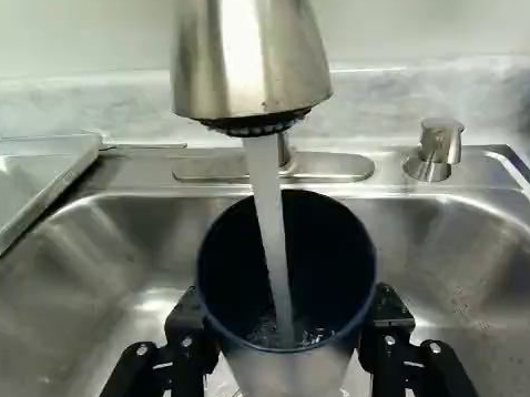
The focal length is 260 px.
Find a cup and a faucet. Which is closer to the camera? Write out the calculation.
Cup: pixel (289, 386), depth ≈ 11.1 cm
Faucet: pixel (429, 162), depth ≈ 30.5 cm
Depths: 11.1 < 30.5
Closer to the camera: cup
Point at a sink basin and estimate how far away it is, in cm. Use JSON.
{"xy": [499, 278], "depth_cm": 27.7}
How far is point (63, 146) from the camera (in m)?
0.40
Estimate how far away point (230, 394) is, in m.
0.35
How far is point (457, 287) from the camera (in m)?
0.33
